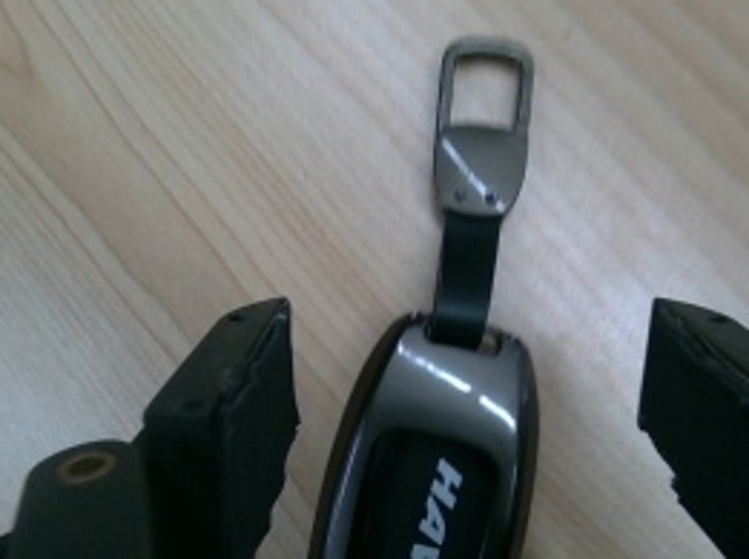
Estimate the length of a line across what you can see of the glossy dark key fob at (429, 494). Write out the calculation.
Actual size ~ 3.9 cm
Edges: (328, 474), (525, 514)
Size in pixels = sqrt((525 - 328)**2 + (514 - 474)**2) = 201 px
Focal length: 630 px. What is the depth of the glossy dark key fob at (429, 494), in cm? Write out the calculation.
Depth = focal length * actual size / size in pixels = 630 * 3.9 / 201 = 12.2 cm
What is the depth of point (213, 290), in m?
0.14
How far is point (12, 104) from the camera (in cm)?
15.1
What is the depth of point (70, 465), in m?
0.07
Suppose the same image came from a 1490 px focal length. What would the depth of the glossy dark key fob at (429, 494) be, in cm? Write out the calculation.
Depth = focal length * actual size / size in pixels = 1490 * 3.9 / 201 = 28.9 cm
